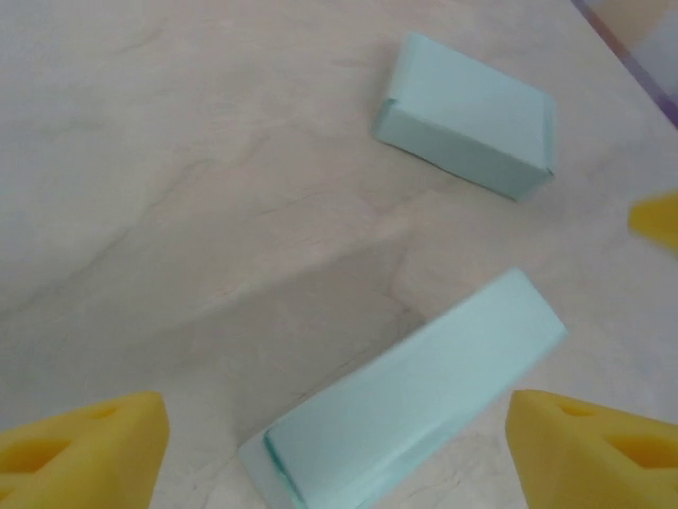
Prompt: Confirm or deny: the teal paper at pixel (462, 116) is wider than 26 centimetres. Write 1 for yes and 0 for no.
Response: 0

Prompt: How far into the scene is the teal paper at pixel (462, 116), counting from the camera? Reply in plain English.
Response: Somewhere near 34.9 centimetres.

